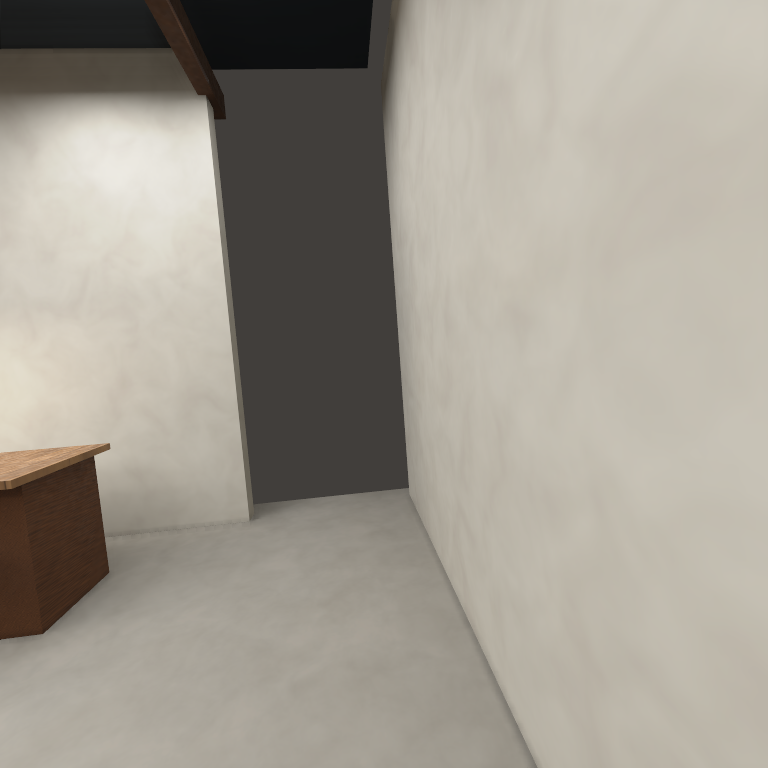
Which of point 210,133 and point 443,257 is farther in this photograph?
point 210,133

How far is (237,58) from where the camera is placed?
375.8 cm

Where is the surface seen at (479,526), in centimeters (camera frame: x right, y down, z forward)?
(45.8, 68.3, 194.4)

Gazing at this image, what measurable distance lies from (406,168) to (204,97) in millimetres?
2096

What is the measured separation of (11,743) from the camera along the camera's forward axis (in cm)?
173.1

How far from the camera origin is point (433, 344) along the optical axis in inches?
103.07

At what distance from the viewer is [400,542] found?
10.786 ft

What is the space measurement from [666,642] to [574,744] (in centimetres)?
68.1

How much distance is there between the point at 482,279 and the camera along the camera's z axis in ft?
5.363

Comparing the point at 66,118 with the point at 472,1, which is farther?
the point at 66,118

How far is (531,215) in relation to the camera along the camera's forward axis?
1189 millimetres

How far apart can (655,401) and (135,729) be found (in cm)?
237.5

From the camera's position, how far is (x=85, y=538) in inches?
114.16

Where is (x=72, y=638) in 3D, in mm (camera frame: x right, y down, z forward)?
(-1838, 1501, 2391)

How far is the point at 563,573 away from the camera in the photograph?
117.1 centimetres

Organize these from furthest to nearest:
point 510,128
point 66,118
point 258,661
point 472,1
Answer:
1. point 66,118
2. point 258,661
3. point 472,1
4. point 510,128

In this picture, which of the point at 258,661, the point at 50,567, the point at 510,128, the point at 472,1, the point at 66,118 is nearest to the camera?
the point at 510,128

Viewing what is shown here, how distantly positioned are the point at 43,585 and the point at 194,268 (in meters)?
2.634

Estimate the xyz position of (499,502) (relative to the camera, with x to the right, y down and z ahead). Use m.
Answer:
(0.469, 0.481, 1.646)

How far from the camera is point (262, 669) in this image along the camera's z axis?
2.043m

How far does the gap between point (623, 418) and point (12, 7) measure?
495.5 cm

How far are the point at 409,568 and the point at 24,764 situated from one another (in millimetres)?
2068
